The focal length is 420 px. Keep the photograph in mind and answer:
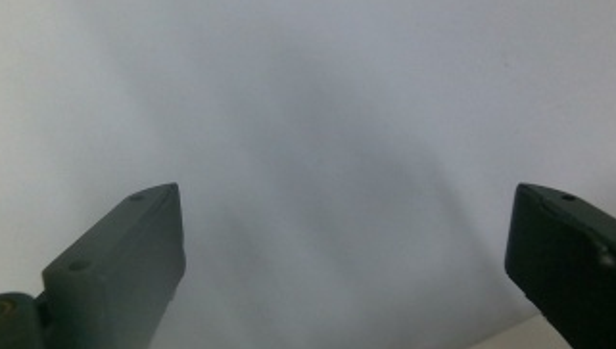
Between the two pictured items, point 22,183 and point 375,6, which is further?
point 22,183

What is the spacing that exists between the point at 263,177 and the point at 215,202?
0.020 meters

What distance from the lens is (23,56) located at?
147 millimetres

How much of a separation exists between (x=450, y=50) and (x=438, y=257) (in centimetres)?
7.2

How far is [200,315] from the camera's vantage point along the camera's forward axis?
6.41 inches

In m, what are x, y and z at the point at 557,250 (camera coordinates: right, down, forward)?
(0.049, 0.015, 0.080)

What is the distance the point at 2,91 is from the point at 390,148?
0.141 m

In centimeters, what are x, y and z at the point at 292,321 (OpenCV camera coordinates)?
(-0.6, 5.7, 16.0)

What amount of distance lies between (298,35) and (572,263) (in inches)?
4.03

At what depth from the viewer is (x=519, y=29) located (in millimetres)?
134

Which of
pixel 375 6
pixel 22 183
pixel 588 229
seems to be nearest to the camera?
pixel 588 229

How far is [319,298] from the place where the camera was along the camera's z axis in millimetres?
157

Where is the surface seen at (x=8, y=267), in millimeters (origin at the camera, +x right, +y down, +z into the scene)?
(-120, 37, 166)

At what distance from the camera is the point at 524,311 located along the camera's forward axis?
151 mm

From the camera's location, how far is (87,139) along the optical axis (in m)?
0.151

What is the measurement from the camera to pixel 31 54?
147 mm

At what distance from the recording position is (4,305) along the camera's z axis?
0.203ft

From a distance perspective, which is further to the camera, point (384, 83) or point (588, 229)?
point (384, 83)

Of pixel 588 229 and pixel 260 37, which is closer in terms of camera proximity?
pixel 588 229

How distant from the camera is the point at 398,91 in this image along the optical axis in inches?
5.51

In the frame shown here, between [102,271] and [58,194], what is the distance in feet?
0.371

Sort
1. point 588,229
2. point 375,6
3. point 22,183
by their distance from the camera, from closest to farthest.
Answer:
1. point 588,229
2. point 375,6
3. point 22,183

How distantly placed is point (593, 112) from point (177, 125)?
141 millimetres
